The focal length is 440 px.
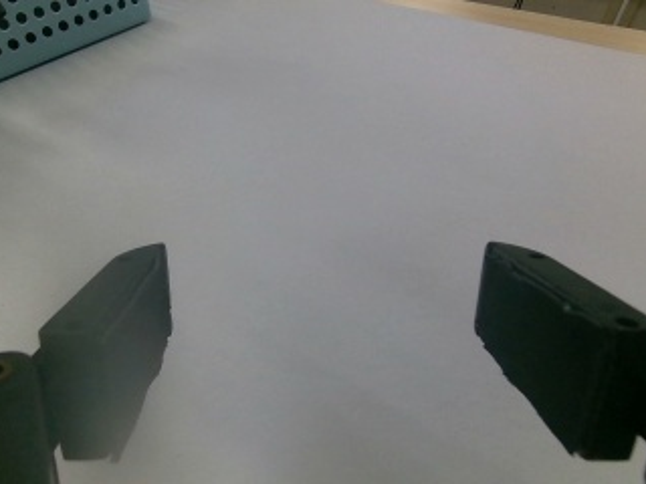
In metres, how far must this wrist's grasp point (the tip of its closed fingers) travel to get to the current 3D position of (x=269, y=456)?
0.077

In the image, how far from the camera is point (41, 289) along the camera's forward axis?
0.637 ft

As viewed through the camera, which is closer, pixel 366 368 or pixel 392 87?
pixel 366 368

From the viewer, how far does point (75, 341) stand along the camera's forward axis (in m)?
0.061

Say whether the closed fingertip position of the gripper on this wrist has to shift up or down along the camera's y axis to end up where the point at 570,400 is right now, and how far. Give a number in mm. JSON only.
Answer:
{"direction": "down", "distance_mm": 20}

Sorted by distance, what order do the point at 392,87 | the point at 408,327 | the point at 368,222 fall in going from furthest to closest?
the point at 392,87, the point at 368,222, the point at 408,327

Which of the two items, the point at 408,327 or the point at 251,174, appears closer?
the point at 408,327

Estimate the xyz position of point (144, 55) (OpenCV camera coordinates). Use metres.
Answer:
(-0.153, -0.160, 0.362)

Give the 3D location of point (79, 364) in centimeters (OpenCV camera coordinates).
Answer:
(-3.6, 1.8, 6.2)

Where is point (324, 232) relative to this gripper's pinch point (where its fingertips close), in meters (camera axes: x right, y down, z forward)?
(0.001, -0.011, 0.106)

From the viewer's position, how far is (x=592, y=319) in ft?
0.233

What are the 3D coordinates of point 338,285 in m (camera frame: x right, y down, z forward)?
(0.006, 0.019, 0.197)

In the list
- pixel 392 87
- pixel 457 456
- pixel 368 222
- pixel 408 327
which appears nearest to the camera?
pixel 457 456

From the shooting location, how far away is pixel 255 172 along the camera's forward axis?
9.91 inches

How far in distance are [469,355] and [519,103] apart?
7.65 inches

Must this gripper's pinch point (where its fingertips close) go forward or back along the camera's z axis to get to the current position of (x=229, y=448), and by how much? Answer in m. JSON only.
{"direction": "forward", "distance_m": 0.036}

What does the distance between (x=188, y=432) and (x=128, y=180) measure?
157 mm

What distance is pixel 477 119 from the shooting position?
285 mm

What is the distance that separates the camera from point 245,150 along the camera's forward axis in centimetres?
26.7

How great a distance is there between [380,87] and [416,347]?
0.205m

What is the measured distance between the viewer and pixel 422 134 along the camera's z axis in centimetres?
27.6

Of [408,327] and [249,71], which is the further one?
[249,71]

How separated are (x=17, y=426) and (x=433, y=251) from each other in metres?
0.185

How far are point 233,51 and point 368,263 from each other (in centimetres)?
25.1

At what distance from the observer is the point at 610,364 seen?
69 millimetres

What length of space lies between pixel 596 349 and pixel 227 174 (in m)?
0.213

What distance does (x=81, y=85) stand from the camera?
0.330 meters
